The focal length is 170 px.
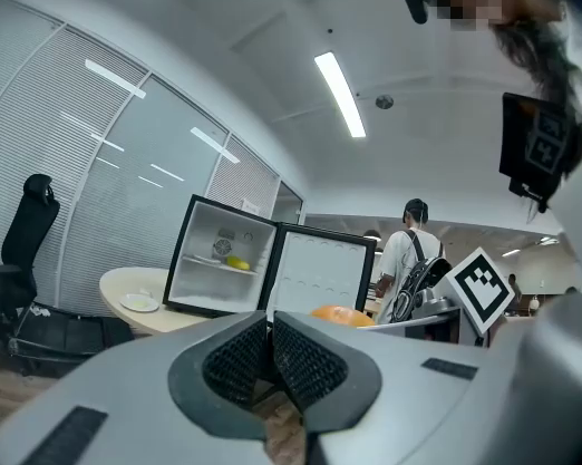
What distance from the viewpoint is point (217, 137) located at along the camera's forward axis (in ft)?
5.371

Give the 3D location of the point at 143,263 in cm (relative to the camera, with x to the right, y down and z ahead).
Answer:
(-127.8, 28.9, 113.8)

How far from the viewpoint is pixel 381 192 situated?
2.715 metres

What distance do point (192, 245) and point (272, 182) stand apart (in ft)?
6.335

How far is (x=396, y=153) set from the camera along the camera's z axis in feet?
8.816

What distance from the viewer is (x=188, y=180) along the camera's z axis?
142.8cm

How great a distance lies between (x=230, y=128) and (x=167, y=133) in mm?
762

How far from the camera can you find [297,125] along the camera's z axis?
108.34 inches

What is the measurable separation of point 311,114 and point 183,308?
3.069 m

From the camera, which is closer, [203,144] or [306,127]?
[203,144]

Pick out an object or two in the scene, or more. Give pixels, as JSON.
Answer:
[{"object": "fridge", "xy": [217, 259]}]

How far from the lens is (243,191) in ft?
6.683

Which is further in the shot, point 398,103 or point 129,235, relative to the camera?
point 398,103

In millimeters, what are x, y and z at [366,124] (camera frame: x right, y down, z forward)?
(1309, -1797, 2463)

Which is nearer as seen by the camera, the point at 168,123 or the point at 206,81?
the point at 168,123

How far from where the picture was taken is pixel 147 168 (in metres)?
1.089

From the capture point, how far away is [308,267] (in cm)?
67.5

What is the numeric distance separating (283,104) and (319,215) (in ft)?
6.773
